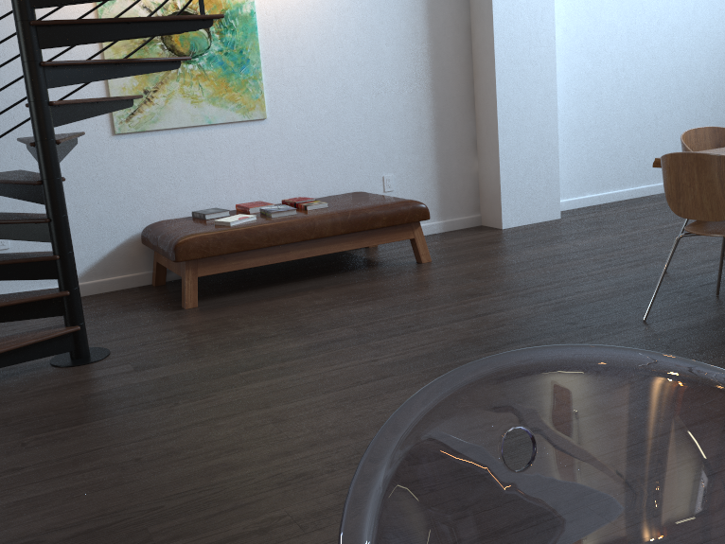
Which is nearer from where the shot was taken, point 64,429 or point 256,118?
point 64,429

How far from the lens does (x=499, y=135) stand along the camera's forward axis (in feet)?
21.9

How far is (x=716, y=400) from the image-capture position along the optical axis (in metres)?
0.77

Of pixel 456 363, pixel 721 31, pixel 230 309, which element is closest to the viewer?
pixel 456 363

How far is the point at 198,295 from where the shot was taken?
5441 millimetres

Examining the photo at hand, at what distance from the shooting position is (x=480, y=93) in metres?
6.80

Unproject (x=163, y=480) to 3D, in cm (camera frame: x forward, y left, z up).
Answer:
(285, 68, -71)

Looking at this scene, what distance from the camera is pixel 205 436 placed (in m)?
3.18

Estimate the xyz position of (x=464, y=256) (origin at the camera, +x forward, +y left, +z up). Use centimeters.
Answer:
(594, -72, 11)

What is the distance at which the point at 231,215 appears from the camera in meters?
5.72

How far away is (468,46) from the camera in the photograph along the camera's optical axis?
6777mm

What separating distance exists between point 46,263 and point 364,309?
5.66 feet

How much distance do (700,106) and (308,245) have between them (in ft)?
15.2

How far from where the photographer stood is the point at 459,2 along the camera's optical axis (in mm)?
6675

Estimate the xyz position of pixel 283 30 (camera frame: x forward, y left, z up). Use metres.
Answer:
(6.05, 0.57, 1.74)

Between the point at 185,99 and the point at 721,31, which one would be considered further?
the point at 721,31

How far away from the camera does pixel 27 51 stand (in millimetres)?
3924

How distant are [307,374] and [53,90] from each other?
2900 millimetres

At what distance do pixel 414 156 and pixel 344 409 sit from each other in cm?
371

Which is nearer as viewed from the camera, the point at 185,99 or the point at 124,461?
the point at 124,461

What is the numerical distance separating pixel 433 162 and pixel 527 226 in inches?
36.8

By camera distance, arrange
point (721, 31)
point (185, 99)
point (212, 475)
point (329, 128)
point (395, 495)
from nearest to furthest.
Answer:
1. point (395, 495)
2. point (212, 475)
3. point (185, 99)
4. point (329, 128)
5. point (721, 31)

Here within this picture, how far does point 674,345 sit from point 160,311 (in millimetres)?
2947
